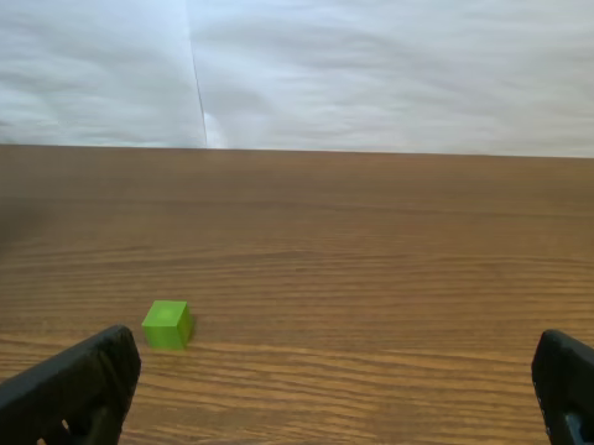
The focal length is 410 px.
estimated width of the green cube @ (x=168, y=320)	3.6 cm
